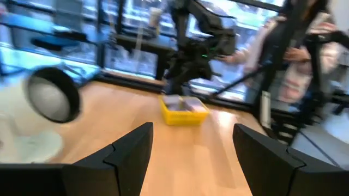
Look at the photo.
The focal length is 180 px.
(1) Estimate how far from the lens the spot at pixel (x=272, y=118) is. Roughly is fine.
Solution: Depth: 0.79 m.
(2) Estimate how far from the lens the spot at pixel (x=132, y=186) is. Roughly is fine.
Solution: Depth: 0.07 m.
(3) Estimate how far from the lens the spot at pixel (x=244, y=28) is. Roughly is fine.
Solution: Depth: 3.30 m.
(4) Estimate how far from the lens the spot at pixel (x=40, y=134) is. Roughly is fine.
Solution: Depth: 0.40 m.
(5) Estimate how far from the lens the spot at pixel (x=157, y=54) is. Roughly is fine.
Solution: Depth: 1.11 m.
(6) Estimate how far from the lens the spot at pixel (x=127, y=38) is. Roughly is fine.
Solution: Depth: 1.13 m.
